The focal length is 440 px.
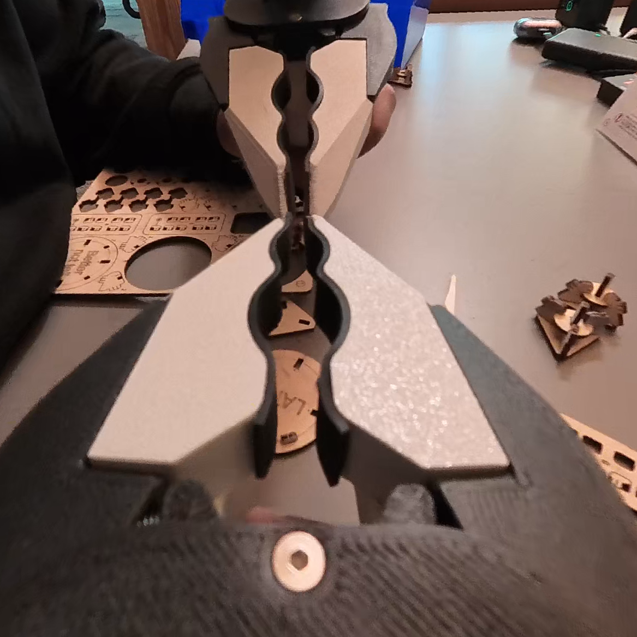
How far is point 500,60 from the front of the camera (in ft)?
1.728

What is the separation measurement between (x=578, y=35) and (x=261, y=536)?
0.658 m

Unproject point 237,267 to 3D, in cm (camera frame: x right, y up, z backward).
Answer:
(-2.0, 1.4, -10.4)

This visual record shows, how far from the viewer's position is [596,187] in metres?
0.330

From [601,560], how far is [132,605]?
55mm

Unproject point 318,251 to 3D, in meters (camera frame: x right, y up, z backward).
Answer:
(0.000, 0.020, -0.117)

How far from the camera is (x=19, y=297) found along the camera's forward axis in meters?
0.231

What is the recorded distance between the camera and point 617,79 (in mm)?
417

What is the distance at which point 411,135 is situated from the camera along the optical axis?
39.1 cm

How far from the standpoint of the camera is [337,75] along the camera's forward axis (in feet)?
0.574

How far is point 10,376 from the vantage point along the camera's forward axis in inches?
8.63

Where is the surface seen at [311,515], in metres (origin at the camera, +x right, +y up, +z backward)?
(-0.003, -0.072, -0.180)

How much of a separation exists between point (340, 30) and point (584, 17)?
61.7cm

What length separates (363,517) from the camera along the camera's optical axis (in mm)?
172

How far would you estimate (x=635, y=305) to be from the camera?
0.825 feet
